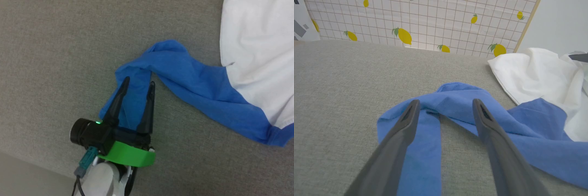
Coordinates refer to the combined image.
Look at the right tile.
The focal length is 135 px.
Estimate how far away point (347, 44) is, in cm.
32.0
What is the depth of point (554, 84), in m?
0.24
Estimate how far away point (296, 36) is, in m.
0.84
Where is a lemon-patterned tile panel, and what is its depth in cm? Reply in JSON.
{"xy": [431, 22], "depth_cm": 74.3}
